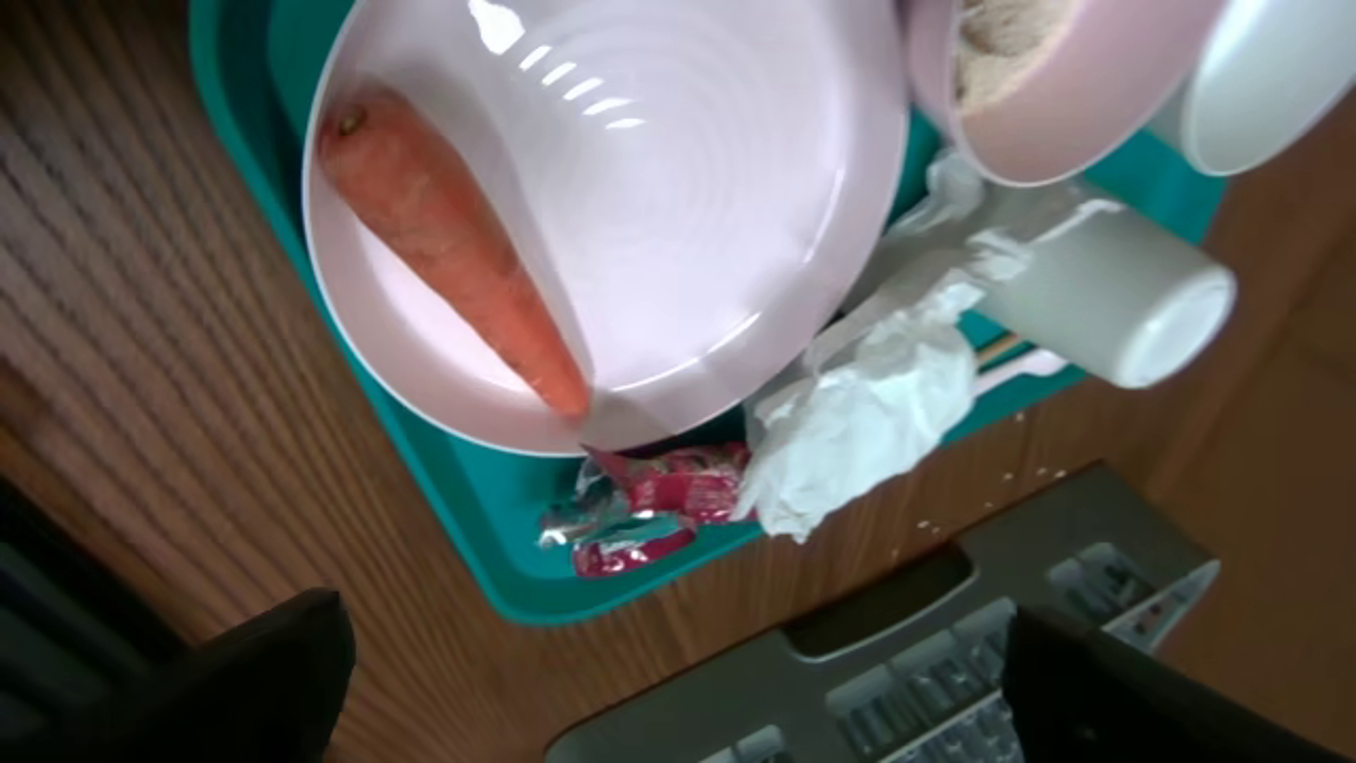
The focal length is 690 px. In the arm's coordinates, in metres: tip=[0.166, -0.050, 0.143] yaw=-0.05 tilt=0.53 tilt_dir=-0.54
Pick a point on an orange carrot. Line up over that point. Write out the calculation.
Orange carrot: pixel (397, 172)
Spot straight below the gripper: (467, 249)
Error right in the picture ~ -0.012 m
Error up in the picture ~ 0.022 m
Picture right, in the arm's axes = (cos(yaw), sin(yaw)) = (cos(-0.05), sin(-0.05)) = (0.999, -0.050)
Picture up, in the arm's axes = (-sin(yaw), cos(yaw)) = (0.050, 0.999)
Move = error right * picture right + error up * picture up = -0.012 * (0.999, -0.050) + 0.022 * (0.050, 0.999) = (-0.011, 0.023) m
New position = tip + move = (0.166, -0.050) + (-0.011, 0.023) = (0.155, -0.027) m
Length of the move = sqrt((-0.011)**2 + 0.023**2) = 0.025 m
Lined up before moving (within 0.02 m)? 0.025 >= 0.02, so no
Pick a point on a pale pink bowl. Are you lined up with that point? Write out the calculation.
Pale pink bowl: pixel (1094, 92)
Spot straight below the gripper: (467, 249)
Error right in the picture ~ 0.217 m
Error up in the picture ~ 0.014 m
Picture right, in the arm's axes = (cos(yaw), sin(yaw)) = (cos(-0.05), sin(-0.05)) = (0.999, -0.050)
Picture up, in the arm's axes = (-sin(yaw), cos(yaw)) = (0.050, 0.999)
Move = error right * picture right + error up * picture up = 0.217 * (0.999, -0.050) + 0.014 * (0.050, 0.999) = (0.217, 0.003) m
New position = tip + move = (0.166, -0.050) + (0.217, 0.003) = (0.383, -0.047) m
Length of the move = sqrt(0.217**2 + 0.003**2) = 0.217 m
Lined up (within 0.02 m)? 0.217 >= 0.02, so no
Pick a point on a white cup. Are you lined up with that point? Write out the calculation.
White cup: pixel (1117, 299)
Spot straight below the gripper: (467, 249)
Error right in the picture ~ 0.227 m
Error up in the picture ~ -0.055 m
Picture right, in the arm's axes = (cos(yaw), sin(yaw)) = (cos(-0.05), sin(-0.05)) = (0.999, -0.050)
Picture up, in the arm's axes = (-sin(yaw), cos(yaw)) = (0.050, 0.999)
Move = error right * picture right + error up * picture up = 0.227 * (0.999, -0.050) + (-0.055) * (0.050, 0.999) = (0.224, -0.066) m
New position = tip + move = (0.166, -0.050) + (0.224, -0.066) = (0.390, -0.116) m
Length of the move = sqrt(0.224**2 + (-0.066)**2) = 0.234 m
Lined up (within 0.02 m)? 0.234 >= 0.02, so no
